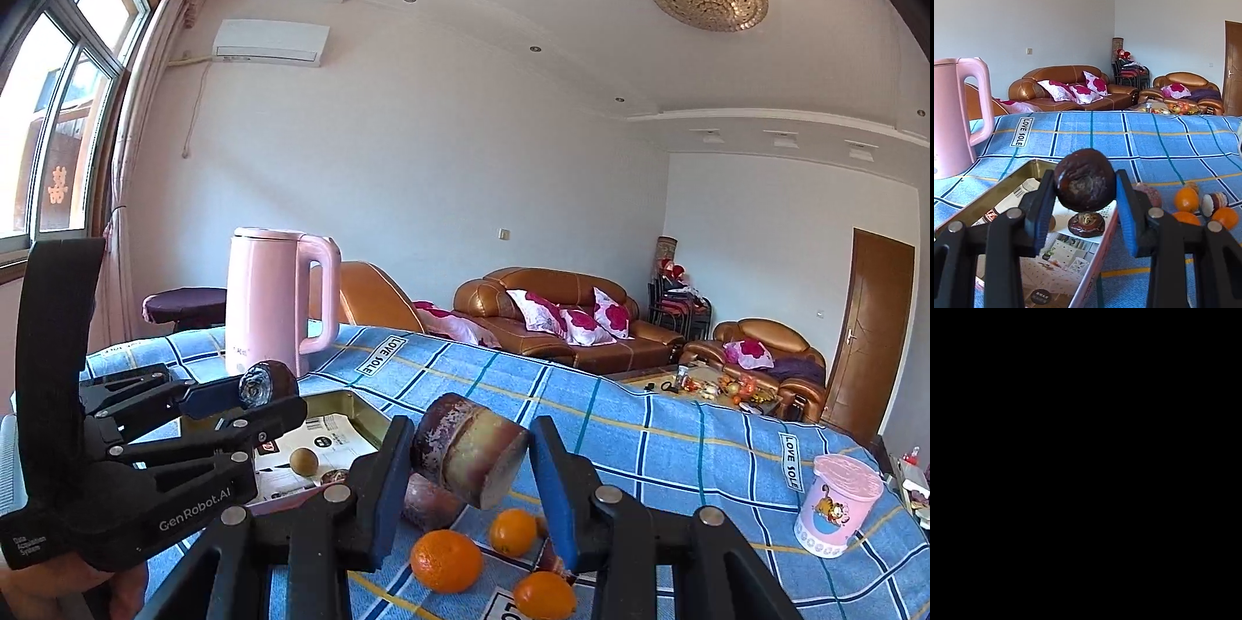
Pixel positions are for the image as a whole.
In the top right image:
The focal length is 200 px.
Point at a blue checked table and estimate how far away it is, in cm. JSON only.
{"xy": [1156, 143], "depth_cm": 41.2}
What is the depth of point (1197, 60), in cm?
355.0
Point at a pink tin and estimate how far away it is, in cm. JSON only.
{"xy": [1091, 270], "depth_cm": 12.4}
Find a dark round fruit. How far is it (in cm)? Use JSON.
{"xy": [1084, 184], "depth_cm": 10.4}
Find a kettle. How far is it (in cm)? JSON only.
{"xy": [941, 117], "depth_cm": 28.3}
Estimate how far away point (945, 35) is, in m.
1.637
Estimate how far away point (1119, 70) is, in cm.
402.5
